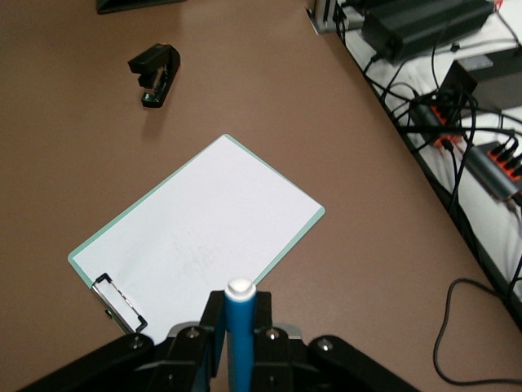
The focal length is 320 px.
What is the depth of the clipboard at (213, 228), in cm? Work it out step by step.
Physical size ≈ 31.0 cm
Endpoints: (107, 311), (282, 176)
Size in the image = √((282 - 107)² + (311 - 176)²) = 221 px
Depth = focal length × physical size / size in the image = 320 × 31.0 / 221 = 44.9 cm
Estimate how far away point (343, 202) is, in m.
0.483
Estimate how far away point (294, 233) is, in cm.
45.5
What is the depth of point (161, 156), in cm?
53.0
